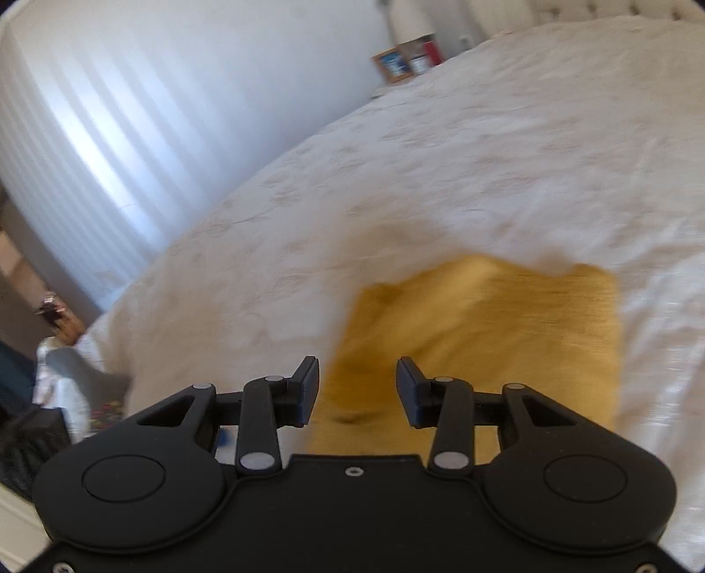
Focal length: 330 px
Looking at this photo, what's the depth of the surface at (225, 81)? Around 107.9 centimetres
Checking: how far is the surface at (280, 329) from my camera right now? Around 35.0 centimetres
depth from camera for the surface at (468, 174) Around 38.4 centimetres
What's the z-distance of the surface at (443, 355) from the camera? Around 21.5 centimetres
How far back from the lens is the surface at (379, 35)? Around 127.5 centimetres
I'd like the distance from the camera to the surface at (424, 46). Around 104.7 centimetres
